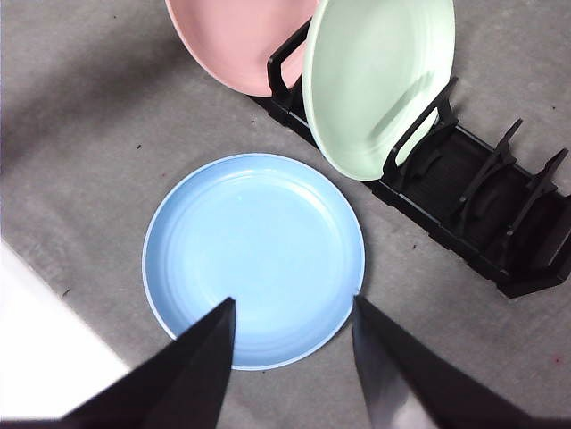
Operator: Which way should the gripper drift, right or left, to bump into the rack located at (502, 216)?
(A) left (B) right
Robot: (B) right
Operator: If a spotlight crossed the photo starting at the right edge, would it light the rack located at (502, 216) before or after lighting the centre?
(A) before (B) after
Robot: (A) before
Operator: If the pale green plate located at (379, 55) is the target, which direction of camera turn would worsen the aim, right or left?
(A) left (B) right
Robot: (A) left
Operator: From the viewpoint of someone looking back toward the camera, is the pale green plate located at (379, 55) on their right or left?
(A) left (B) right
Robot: (A) left
